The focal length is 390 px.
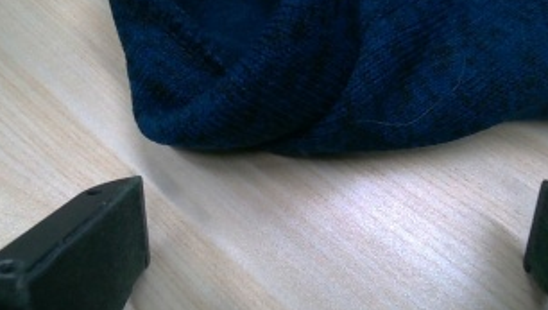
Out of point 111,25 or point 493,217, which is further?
point 111,25

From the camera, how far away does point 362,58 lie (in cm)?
9.7

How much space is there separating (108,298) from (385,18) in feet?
0.275

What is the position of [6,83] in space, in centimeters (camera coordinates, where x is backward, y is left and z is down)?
(-12.8, 8.5, -2.3)

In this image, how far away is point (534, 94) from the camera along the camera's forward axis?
0.097m

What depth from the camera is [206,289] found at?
0.316ft

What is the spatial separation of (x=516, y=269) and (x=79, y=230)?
9.8cm

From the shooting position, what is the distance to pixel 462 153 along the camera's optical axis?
0.358ft

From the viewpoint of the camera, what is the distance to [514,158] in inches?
4.23

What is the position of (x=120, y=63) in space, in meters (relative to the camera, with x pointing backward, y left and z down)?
(-0.129, 0.049, -0.030)

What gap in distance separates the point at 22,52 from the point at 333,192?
0.112m

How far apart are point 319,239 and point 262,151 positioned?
0.099 feet

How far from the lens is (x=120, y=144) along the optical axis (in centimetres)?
11.6

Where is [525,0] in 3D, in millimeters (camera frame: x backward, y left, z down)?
(-98, -66, -40)

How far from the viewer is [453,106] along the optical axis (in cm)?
9.7

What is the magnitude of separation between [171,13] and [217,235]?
0.188ft

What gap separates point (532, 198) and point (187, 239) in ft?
0.309

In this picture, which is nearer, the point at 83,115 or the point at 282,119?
the point at 282,119

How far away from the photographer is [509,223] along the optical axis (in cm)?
9.9

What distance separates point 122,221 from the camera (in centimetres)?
7.1

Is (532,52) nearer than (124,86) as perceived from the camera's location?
Yes
